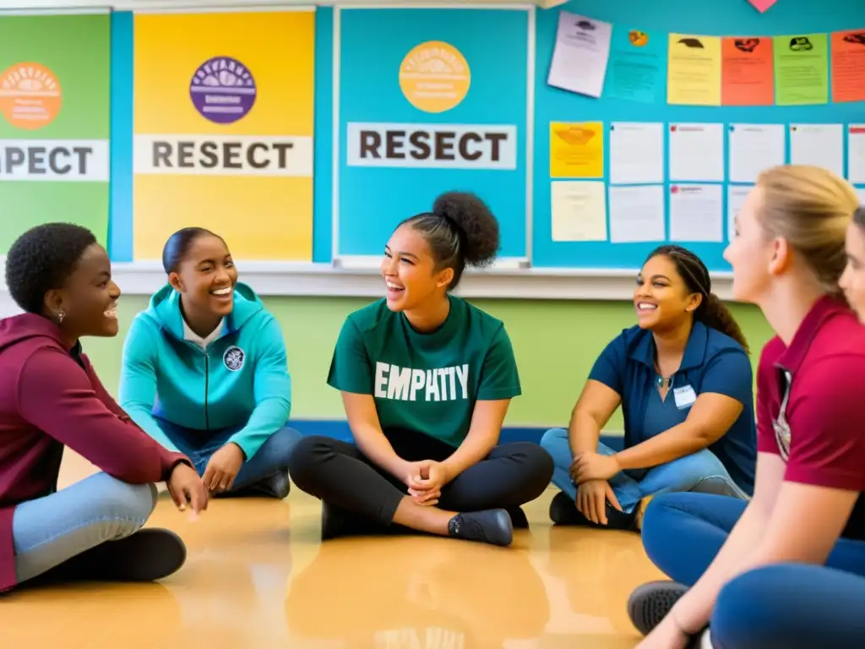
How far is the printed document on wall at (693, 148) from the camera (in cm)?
299.4
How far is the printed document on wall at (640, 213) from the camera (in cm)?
300.4
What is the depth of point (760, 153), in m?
2.984
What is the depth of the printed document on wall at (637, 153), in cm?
299.6
